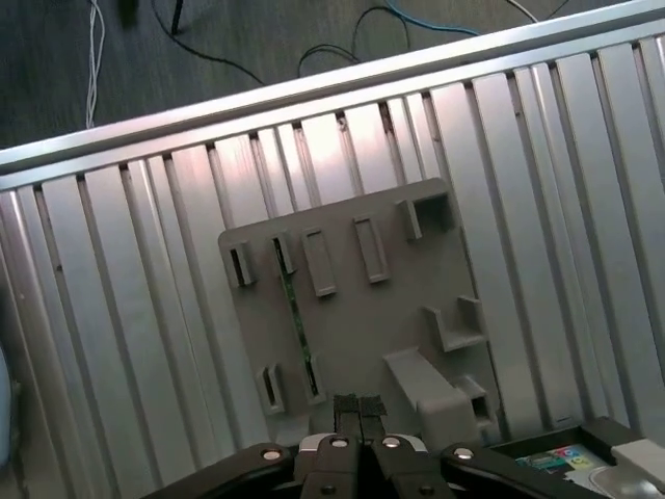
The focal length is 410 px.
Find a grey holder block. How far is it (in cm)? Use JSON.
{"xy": [460, 335], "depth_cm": 34.1}
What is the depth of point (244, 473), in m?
0.102
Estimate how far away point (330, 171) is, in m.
0.369
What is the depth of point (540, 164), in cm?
37.2
